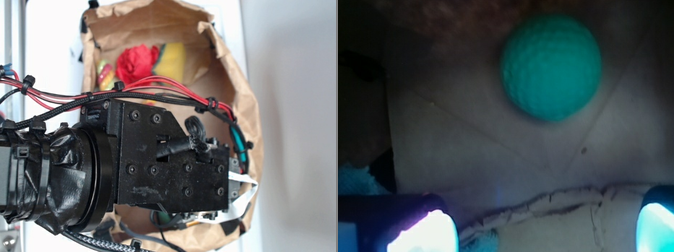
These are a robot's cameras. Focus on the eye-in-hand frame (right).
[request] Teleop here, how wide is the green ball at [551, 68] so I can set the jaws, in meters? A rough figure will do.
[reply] 0.04 meters
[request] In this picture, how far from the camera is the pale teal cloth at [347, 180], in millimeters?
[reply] 93 millimeters
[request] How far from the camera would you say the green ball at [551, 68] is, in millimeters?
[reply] 88 millimeters
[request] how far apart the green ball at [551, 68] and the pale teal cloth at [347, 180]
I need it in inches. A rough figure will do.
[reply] 4 inches
